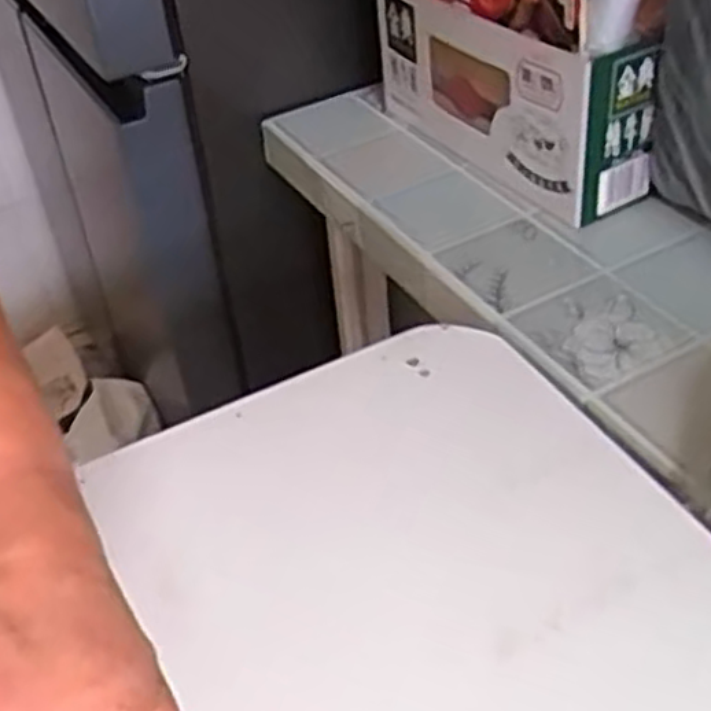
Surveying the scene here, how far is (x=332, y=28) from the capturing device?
36.61 inches

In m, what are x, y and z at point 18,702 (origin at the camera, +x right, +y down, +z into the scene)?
(-0.088, 0.090, 0.246)

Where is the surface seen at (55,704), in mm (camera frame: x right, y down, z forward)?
(-80, 93, 254)

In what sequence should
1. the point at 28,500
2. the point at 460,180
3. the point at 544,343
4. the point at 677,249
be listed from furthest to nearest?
the point at 460,180, the point at 677,249, the point at 544,343, the point at 28,500

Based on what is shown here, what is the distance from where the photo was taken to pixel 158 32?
810 millimetres

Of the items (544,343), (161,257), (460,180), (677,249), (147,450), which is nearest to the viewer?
(147,450)

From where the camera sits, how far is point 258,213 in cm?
99.9

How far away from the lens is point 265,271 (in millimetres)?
1027

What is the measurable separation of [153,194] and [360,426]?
453 mm

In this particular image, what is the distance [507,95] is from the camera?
0.726 m

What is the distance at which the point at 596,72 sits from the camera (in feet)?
2.174

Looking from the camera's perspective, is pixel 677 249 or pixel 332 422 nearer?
pixel 332 422

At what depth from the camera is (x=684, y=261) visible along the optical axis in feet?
2.367

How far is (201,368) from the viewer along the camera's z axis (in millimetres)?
1128

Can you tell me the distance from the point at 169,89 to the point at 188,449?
1.351 ft

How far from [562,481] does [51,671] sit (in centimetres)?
35.6

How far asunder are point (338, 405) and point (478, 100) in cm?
30.8

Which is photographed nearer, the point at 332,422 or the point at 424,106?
the point at 332,422

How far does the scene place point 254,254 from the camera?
3.353 ft

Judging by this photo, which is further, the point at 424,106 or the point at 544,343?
the point at 424,106

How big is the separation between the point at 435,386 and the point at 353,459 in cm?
7.6

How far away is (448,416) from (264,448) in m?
0.117

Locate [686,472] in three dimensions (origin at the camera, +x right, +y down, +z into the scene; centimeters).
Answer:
(19.4, 6.8, 55.4)
